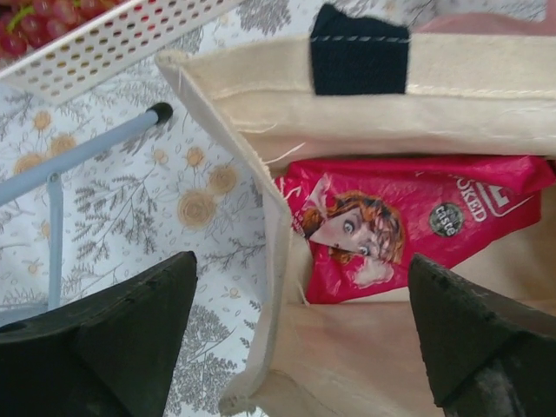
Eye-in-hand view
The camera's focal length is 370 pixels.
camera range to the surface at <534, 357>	0.06 meters
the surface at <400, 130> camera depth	0.18 meters
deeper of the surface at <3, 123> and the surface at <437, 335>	the surface at <3, 123>
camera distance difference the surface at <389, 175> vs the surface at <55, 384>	0.25 meters
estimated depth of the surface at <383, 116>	0.17 meters
